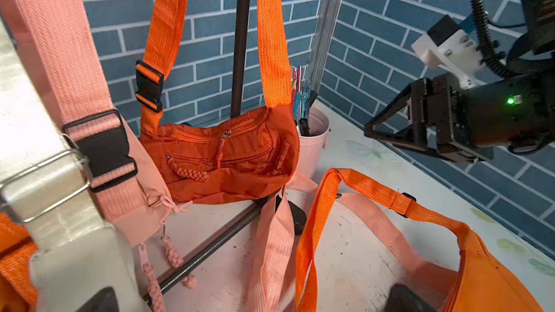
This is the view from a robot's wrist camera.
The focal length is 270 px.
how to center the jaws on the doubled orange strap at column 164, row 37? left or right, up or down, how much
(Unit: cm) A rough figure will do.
11 centimetres left, then 3 centimetres up

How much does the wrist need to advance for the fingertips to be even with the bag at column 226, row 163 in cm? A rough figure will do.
about 31 centimetres

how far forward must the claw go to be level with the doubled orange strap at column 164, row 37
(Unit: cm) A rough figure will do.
about 30 centimetres

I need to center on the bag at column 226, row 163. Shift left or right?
left

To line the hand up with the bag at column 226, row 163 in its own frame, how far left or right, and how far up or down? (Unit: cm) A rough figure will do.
4 centimetres left, then 15 centimetres down

